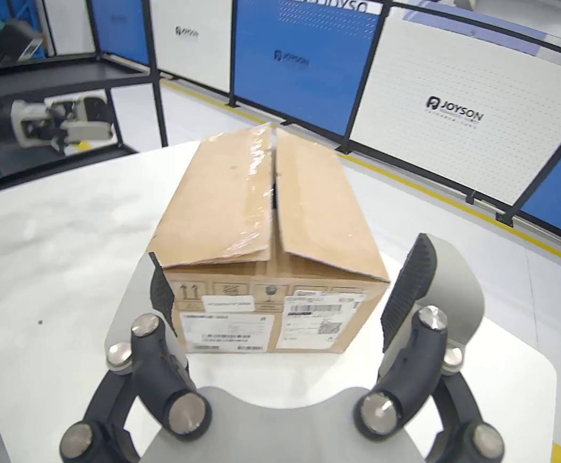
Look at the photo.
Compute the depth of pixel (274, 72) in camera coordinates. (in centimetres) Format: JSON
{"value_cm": 241.3}
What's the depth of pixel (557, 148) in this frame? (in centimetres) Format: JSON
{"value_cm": 152.8}
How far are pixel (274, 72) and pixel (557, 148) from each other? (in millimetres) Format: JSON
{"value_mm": 2357}
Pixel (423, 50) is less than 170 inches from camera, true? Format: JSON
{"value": true}
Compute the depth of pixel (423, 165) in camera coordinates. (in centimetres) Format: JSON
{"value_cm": 213.8}
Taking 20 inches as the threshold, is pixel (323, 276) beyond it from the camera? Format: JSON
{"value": false}
